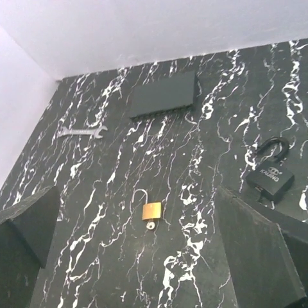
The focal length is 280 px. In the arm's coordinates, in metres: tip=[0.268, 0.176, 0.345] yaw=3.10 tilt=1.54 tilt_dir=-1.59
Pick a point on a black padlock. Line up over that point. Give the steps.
Black padlock: at (271, 180)
Where the gripper would land: (247, 298)
Offset right in the image: about 0.079 m
Offset up in the image: about 0.149 m
Image right, in the arm's axes = (cos(yaw), sin(yaw)) = (cos(3.10), sin(3.10)) = (-0.999, 0.042)
Image up, in the arm's axes = (-sin(yaw), cos(yaw)) = (-0.042, -0.999)
Move = offset right * image right + offset up * image up = 0.079 * (-0.999, 0.042) + 0.149 * (-0.042, -0.999) = (-0.085, -0.146) m
Goal = tip + move = (0.268, 0.176) + (-0.085, -0.146) = (0.183, 0.030) m
Distance to move = sqrt((-0.085)^2 + (-0.146)^2) = 0.169 m
Lined up before moving (within 0.02 m)? 0.169 >= 0.02, so no
